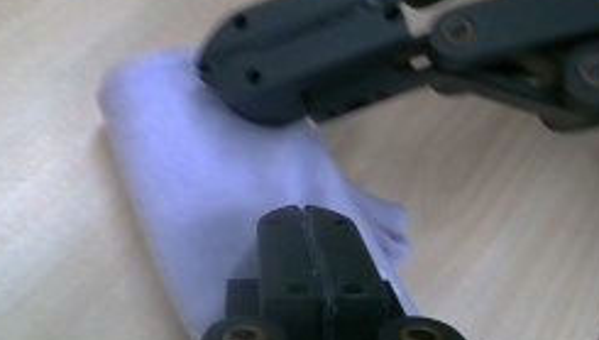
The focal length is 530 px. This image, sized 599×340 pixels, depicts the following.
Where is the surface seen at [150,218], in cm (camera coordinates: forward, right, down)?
(10.0, -2.9, 0.9)

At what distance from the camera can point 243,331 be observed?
66 millimetres

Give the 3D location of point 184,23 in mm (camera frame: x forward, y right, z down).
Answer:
(148, -32, -40)

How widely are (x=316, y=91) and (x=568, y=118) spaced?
4.5 centimetres

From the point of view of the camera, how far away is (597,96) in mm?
89

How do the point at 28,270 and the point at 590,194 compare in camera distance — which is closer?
the point at 28,270

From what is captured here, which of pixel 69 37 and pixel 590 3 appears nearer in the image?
pixel 590 3

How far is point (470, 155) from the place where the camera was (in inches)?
7.08

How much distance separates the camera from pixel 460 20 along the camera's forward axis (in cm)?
9.6

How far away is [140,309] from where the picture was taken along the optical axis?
0.12 m

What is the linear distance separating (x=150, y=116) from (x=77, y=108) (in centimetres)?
3.9

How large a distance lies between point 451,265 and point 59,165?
0.376 feet

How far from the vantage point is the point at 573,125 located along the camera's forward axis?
0.10 metres

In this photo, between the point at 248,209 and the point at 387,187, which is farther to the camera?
the point at 387,187

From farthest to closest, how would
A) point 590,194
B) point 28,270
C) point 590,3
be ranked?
point 590,194 > point 28,270 > point 590,3

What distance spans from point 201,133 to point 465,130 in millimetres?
108

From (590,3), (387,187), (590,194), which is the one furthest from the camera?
(590,194)

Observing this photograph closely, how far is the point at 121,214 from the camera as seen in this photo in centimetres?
12.5

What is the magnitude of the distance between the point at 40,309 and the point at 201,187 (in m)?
0.05

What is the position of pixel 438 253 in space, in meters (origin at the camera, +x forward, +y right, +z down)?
(0.163, 0.042, 0.025)

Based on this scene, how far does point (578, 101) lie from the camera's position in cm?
9.0

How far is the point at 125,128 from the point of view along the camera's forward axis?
10.0cm

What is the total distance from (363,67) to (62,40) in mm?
78
